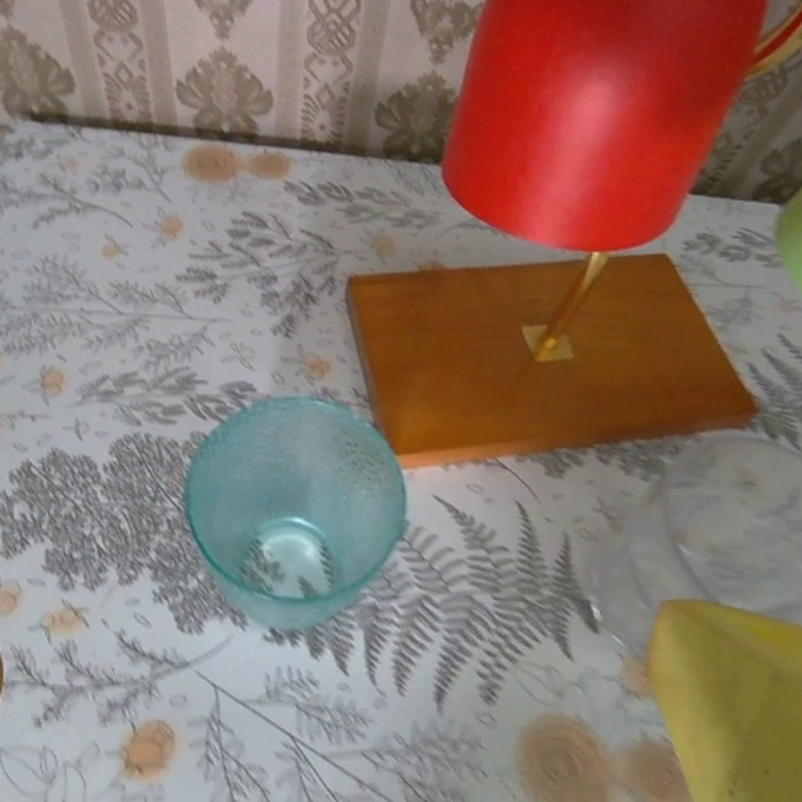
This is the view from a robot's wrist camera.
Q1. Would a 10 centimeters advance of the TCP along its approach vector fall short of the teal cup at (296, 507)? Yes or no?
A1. yes

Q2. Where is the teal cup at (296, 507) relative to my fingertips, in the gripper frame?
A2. left: 0.9 centimeters, down: 11.0 centimeters and forward: 19.0 centimeters

